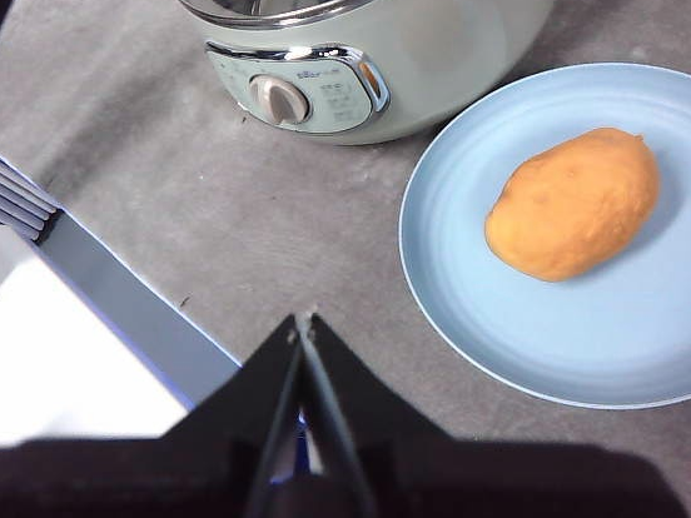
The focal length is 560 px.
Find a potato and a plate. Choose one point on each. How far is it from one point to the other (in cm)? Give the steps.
Potato: at (575, 203), depth: about 27.3 cm
Plate: at (602, 337), depth: about 28.9 cm
Difference in the image plane: about 7.1 cm
Depth difference = 28.9 - 27.3 = 1.6 cm
Total distance = sqrt(difference in the image plane^2 + depth difference^2) = sqrt(7.1^2 + 1.6^2) = 7.3 cm
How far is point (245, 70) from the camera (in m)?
0.34
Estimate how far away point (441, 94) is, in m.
0.34
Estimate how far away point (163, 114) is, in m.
0.52
